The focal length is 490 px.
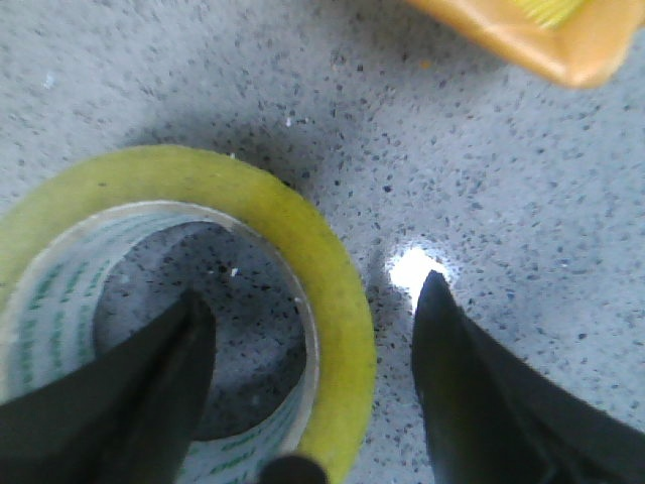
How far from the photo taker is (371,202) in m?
0.18

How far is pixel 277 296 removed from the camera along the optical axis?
0.17m

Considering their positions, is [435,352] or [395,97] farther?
[395,97]

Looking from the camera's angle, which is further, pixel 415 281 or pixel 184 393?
pixel 415 281

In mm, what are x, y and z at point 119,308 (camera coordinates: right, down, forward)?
(-72, 31, 175)

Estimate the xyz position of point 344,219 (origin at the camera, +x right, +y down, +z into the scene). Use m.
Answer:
(0.007, 0.000, 0.176)

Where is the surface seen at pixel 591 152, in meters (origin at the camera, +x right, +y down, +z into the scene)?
(0.095, -0.024, 0.178)

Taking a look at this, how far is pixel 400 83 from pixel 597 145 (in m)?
0.07

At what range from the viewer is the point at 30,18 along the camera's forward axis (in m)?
0.18

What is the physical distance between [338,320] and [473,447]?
4.8cm

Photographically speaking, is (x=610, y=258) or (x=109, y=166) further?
(x=610, y=258)

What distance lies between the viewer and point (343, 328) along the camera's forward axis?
0.13 metres

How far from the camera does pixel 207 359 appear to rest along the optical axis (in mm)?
109

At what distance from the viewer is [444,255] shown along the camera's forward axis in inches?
6.89

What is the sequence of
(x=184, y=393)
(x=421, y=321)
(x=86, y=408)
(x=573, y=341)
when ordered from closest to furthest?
(x=86, y=408)
(x=184, y=393)
(x=421, y=321)
(x=573, y=341)

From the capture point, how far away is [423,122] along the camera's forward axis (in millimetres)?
178

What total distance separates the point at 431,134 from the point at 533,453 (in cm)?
12.7

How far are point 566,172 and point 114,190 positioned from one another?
149 millimetres

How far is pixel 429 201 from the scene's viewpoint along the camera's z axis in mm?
177

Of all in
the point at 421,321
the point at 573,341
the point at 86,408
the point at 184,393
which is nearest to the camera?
the point at 86,408

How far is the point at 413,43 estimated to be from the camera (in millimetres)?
181

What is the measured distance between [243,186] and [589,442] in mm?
93

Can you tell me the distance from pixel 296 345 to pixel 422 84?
0.340 feet
